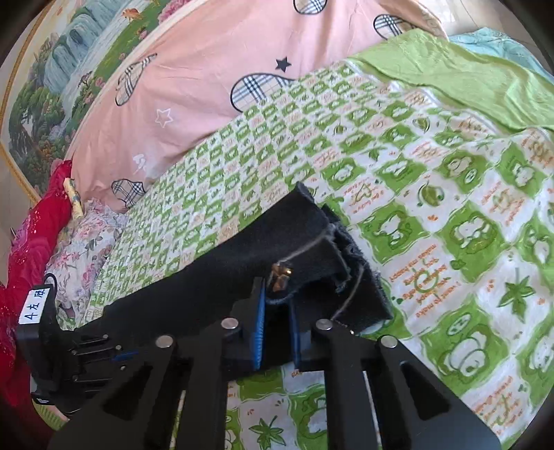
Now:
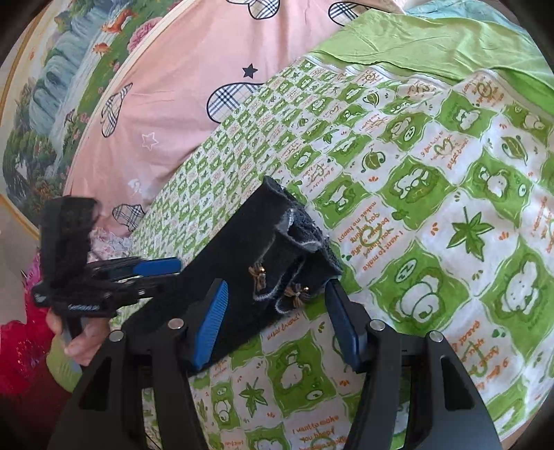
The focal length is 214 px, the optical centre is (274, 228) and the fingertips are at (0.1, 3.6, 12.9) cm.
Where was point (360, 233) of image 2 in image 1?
[416, 276]
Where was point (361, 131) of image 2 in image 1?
[412, 156]
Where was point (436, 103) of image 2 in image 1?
[497, 150]
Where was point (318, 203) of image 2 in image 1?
[366, 229]
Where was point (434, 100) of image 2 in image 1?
[494, 146]
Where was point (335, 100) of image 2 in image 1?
[379, 114]
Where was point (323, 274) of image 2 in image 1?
[373, 318]
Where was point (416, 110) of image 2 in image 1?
[476, 152]
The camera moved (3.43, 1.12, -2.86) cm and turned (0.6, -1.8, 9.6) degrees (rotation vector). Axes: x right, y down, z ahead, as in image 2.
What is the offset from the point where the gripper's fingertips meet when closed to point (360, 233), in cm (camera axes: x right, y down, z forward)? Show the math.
Same point in image 1: (416, 276)
Lens distortion: too large to triangulate
Depth by eye ≈ 12.6 cm
Right of the camera ≈ 5.4 cm
Down from the camera ≈ 0.3 cm
From the fingertips = (right, down, depth) − fingertips = (5.4, 0.3, 12.6) − (0.1, 3.6, 12.9) = (5.3, -3.3, -0.3) cm
Would the fingertips close on that exact spot? no
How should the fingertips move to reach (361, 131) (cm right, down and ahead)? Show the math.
Same point in image 1: (412, 156)
Lens distortion: too large to triangulate
Depth by eye ≈ 18.8 cm
Right of the camera ≈ 8.8 cm
Down from the camera ≈ -9.9 cm
From the fingertips = (right, down, depth) − fingertips = (8.8, -9.9, 18.8) − (0.1, 3.6, 12.9) = (8.7, -13.5, 5.9) cm
Would the fingertips close on that exact spot? no
